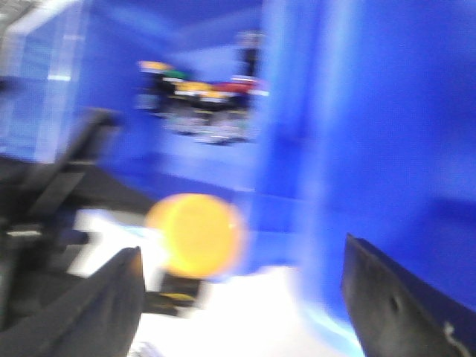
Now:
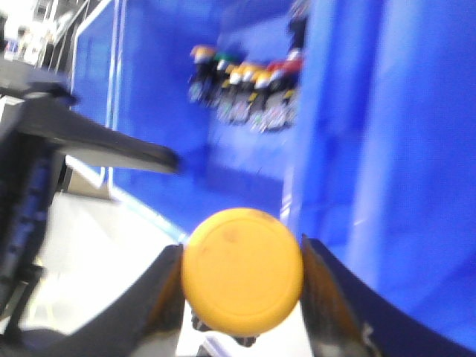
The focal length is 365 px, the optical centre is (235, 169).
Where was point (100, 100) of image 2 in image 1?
[36, 103]
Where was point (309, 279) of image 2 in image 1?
on the gripper
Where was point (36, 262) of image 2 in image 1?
moved
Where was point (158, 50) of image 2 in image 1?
[112, 60]
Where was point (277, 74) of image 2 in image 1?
[226, 94]
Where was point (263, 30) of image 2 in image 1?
[213, 54]
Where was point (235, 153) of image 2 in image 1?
[180, 163]
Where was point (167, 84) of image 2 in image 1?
[118, 93]
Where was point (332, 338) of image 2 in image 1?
on the gripper
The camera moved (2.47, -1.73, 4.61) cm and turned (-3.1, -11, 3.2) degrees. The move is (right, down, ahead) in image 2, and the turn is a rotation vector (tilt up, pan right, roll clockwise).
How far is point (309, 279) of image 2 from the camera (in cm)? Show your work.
Same point in image 1: it moves with the camera, so can't triangulate
Estimated depth ≈ 10.1 cm
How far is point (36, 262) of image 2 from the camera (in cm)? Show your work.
Same point in image 1: it moved, so can't triangulate
Estimated depth ≈ 19.7 cm
